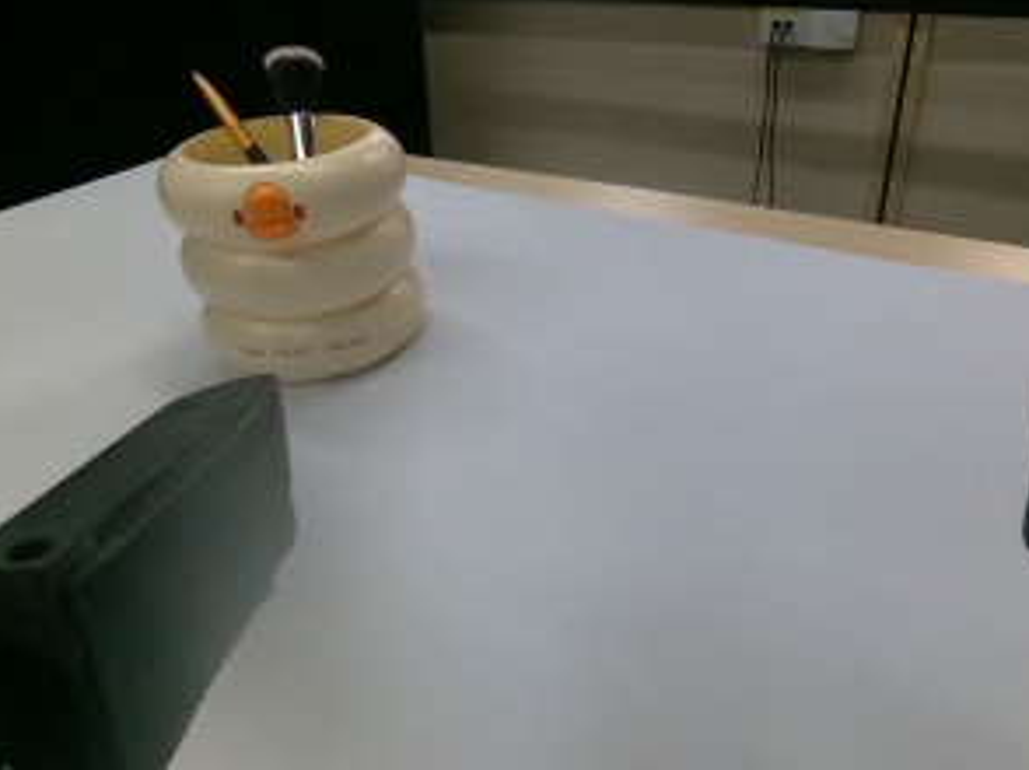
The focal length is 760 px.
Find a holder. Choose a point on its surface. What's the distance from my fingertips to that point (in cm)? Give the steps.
Where the fingertips would meet: at (647, 392), depth ~ 11.2 cm
Holder: at (306, 246), depth ~ 30.7 cm
Ahead = object depth - fingertip depth = 30.7 - 11.2 = 19.5 cm
Right of the fingertips ~ -12.3 cm
Down from the fingertips ~ -4.8 cm
Total distance = sqrt(ahead**2 + right**2 + down**2) = sqrt(19.5**2 + (-12.3)**2 + (-4.8)**2) = 23.5 cm
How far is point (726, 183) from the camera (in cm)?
162.7
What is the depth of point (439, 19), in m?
1.74
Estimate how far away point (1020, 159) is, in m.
1.38
